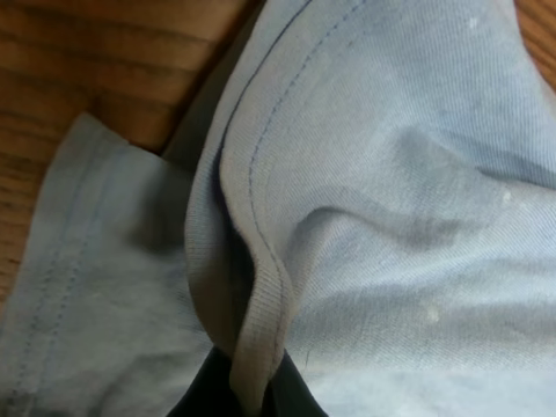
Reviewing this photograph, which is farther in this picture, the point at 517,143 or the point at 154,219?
the point at 517,143

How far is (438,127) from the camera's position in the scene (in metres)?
0.125

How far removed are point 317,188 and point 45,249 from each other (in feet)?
0.270

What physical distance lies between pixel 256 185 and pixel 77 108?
2.10 inches

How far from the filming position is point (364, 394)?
0.500ft

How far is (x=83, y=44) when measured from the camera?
9.2 centimetres

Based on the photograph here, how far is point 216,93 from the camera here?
0.337 ft

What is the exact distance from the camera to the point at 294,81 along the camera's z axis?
10.8 cm

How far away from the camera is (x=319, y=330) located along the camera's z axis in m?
0.134

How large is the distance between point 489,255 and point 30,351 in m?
0.157

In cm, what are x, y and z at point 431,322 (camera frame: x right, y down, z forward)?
(5.8, 4.3, 14.7)

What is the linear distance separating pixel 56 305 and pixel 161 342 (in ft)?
0.109

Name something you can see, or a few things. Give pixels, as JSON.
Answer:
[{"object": "blue cloth", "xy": [262, 312]}]

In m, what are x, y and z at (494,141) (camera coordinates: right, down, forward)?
(0.072, -0.022, 0.130)

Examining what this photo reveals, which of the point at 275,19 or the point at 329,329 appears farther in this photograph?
the point at 329,329

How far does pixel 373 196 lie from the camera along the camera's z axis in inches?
4.97

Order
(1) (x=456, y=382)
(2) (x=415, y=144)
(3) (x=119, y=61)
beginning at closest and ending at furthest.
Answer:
(3) (x=119, y=61) < (2) (x=415, y=144) < (1) (x=456, y=382)

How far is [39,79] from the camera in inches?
3.59
